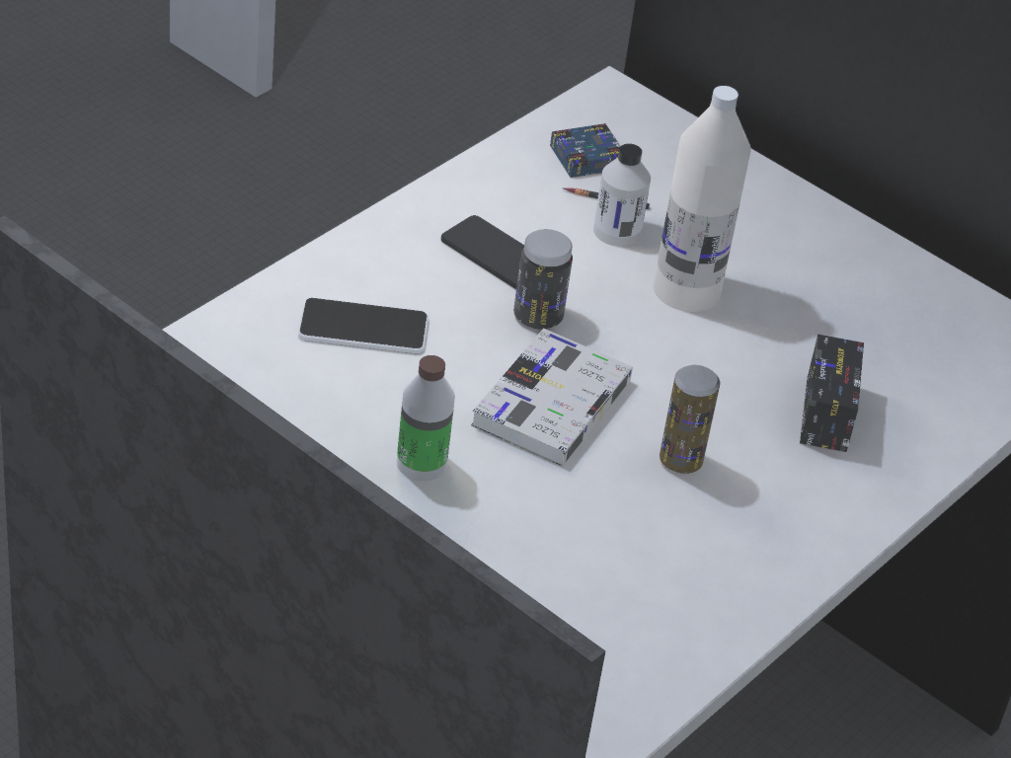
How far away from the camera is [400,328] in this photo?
2988 mm

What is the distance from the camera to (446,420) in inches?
108.44

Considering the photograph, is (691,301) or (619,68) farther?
(619,68)

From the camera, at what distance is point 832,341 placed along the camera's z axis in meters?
2.953

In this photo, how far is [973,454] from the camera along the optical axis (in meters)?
2.934

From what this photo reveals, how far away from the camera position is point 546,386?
2.911 meters

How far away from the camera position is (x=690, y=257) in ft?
9.913

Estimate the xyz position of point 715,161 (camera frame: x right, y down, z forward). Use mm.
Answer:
(255, -264, 2923)

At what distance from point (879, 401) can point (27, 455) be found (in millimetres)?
1039

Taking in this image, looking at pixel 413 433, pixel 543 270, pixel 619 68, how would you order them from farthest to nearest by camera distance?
pixel 619 68, pixel 543 270, pixel 413 433

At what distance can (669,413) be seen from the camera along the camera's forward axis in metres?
2.812

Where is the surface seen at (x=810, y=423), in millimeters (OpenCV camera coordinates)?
(366, 54, 2893)

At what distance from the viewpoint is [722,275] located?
10.060 feet

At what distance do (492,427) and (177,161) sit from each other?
5.933ft

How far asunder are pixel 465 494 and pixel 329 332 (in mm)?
311

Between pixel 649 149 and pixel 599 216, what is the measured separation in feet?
0.722

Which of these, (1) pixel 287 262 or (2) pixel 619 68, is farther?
(2) pixel 619 68
